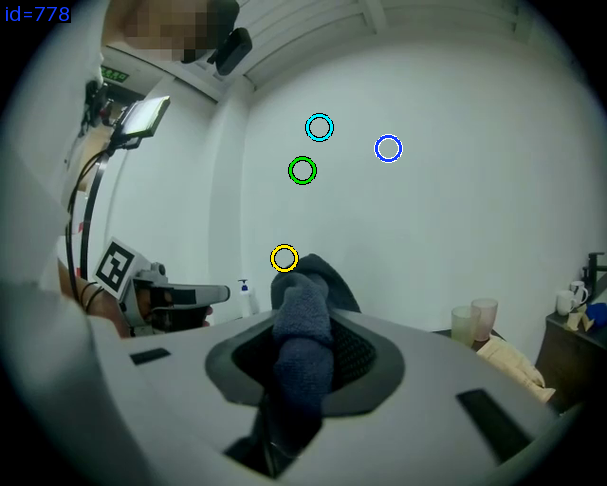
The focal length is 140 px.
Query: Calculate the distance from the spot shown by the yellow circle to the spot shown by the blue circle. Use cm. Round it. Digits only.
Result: 65
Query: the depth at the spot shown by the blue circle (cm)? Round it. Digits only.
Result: 46
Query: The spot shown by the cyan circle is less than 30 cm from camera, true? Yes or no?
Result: no
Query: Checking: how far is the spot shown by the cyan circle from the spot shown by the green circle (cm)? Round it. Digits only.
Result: 26
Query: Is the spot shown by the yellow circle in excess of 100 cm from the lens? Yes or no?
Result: no
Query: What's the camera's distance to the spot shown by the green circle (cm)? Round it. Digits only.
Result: 65
